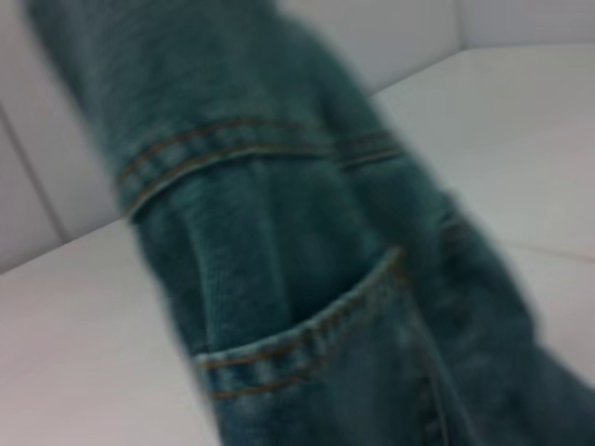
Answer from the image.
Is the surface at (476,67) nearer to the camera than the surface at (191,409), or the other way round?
The surface at (191,409).

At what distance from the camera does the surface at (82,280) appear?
~54.8 cm.

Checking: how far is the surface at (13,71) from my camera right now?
~57.8 cm.

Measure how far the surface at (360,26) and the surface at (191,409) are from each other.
~68.3 cm.

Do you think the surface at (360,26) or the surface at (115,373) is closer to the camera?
The surface at (115,373).

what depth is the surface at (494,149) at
~59.0 cm.

